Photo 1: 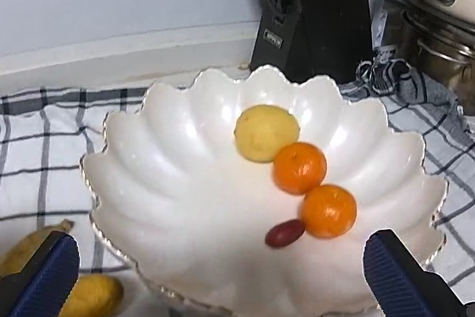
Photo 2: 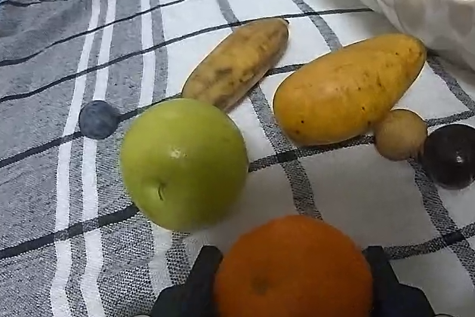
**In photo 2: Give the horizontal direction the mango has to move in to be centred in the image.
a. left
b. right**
a

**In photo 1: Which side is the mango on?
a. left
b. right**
a

